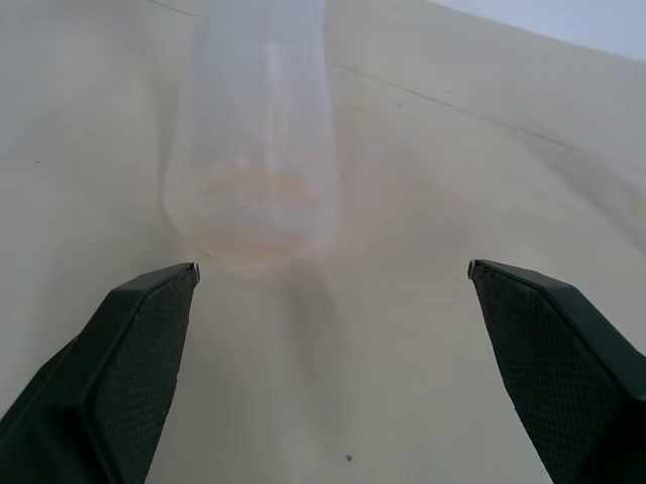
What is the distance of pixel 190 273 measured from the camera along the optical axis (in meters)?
0.099

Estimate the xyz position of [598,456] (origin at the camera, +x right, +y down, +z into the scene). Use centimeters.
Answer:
(4.2, 3.2, 5.9)

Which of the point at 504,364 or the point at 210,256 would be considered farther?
the point at 210,256

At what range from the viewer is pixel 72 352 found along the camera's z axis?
0.198 feet

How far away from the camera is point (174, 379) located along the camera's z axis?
0.084 meters

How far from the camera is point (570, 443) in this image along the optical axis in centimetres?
6.4

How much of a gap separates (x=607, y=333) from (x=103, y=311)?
0.084m

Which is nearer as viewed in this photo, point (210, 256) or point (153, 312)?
point (153, 312)

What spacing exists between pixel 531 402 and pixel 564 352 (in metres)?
0.016

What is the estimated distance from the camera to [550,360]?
6.9 centimetres

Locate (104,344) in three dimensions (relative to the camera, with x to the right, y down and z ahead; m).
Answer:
(-0.033, 0.016, 0.061)

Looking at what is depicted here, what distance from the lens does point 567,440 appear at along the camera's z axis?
2.56 inches

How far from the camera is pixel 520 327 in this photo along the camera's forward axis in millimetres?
78

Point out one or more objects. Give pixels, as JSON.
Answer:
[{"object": "clear flask", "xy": [256, 151]}]

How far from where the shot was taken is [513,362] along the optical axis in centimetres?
8.2

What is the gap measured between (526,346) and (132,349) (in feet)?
0.235
